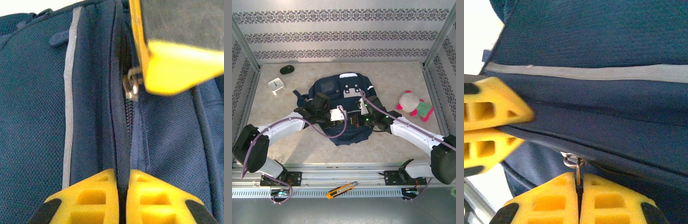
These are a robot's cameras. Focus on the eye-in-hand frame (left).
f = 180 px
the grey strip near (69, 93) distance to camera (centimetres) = 13
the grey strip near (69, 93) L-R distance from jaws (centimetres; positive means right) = -4
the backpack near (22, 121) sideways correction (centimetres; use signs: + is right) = -8
